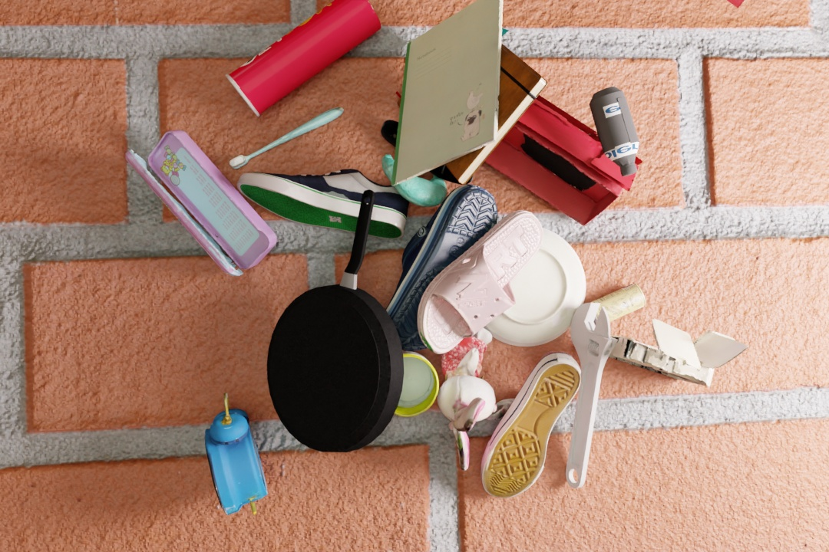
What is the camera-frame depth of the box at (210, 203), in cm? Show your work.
Opposite edges: (156, 145), (258, 263)
Actual size parallel to the image plane ~ 21.6 cm
Apparent size = sqrt((258 - 156)**2 + (263 - 145)**2) = 156 px
Focal length ~ 700 px
Distance from the camera = focal length * actual size / apparent size = 700 * 21.6 / 156 = 96.9 cm
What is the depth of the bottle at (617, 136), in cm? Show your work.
Opposite edges: (603, 89), (630, 175)
Actual size parallel to the image plane ~ 11.4 cm
Apparent size = sqrt((630 - 603)**2 + (175 - 89)**2) = 90 px
Distance from the camera = focal length * actual size / apparent size = 700 * 11.4 / 90 = 88.7 cm
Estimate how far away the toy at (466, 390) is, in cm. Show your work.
Opposite edges: (459, 343), (467, 469)
Actual size parallel to the image plane ~ 17.6 cm
Apparent size = sqrt((467 - 459)**2 + (469 - 343)**2) = 126 px
Distance from the camera = focal length * actual size / apparent size = 700 * 17.6 / 126 = 97.8 cm
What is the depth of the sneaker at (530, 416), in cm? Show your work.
Opposite edges: (561, 352), (498, 497)
Actual size parallel to the image plane ~ 22.5 cm
Apparent size = sqrt((561 - 498)**2 + (497 - 352)**2) = 158 px
Distance from the camera = focal length * actual size / apparent size = 700 * 22.5 / 158 = 99.7 cm
